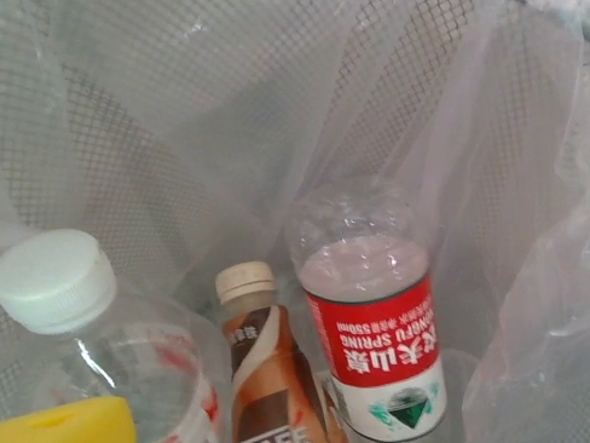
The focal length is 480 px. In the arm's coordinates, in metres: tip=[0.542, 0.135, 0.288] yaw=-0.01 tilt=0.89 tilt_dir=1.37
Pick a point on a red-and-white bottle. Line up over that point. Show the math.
Red-and-white bottle: pixel (372, 351)
Spot straight below the gripper: (298, 440)
Error right in the picture ≈ 0.029 m
Error up in the picture ≈ 0.037 m
Picture right, in the arm's axes = (cos(yaw), sin(yaw)) = (cos(-0.01), sin(-0.01)) = (1.000, -0.010)
Picture up, in the arm's axes = (-sin(yaw), cos(yaw)) = (0.010, 1.000)
Move = error right × picture right + error up × picture up = 0.029 × (1.000, -0.010) + 0.037 × (0.010, 1.000) = (0.029, 0.037) m
Target = tip + move = (0.542, 0.135) + (0.029, 0.037) = (0.571, 0.172) m
Distance to move = √(0.029² + 0.037²) = 0.047 m
Already lined up (within 0.02 m)? 0.047 ≥ 0.02, so no
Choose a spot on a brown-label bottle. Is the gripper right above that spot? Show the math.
Brown-label bottle: pixel (270, 438)
Spot straight below the gripper: (298, 440)
Error right in the picture ≈ -0.014 m
Error up in the picture ≈ 0.001 m
Picture right, in the arm's axes = (cos(yaw), sin(yaw)) = (cos(-0.01), sin(-0.01)) = (1.000, -0.010)
Picture up, in the arm's axes = (-sin(yaw), cos(yaw)) = (0.010, 1.000)
Move = error right × picture right + error up × picture up = -0.014 × (1.000, -0.010) + 0.001 × (0.010, 1.000) = (-0.014, 0.001) m
Target = tip + move = (0.542, 0.135) + (-0.014, 0.001) = (0.528, 0.136) m
Distance to move = √((-0.014)² + 0.001²) = 0.014 m
Lined up (within 0.02 m)? 0.014 < 0.02, so yes
